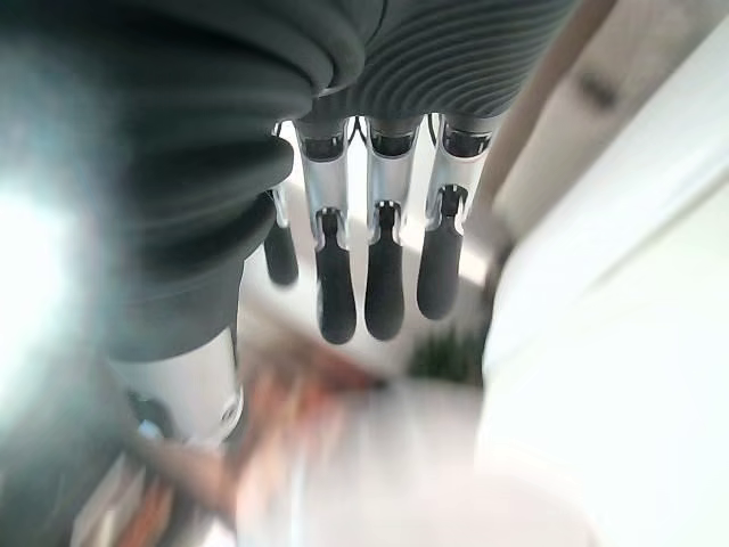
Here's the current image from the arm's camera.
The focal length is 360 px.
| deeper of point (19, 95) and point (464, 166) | point (464, 166) |
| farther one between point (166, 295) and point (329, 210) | point (329, 210) |
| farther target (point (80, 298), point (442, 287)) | point (442, 287) |
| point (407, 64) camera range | 6.8 cm |
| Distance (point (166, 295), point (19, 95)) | 3.7 cm |
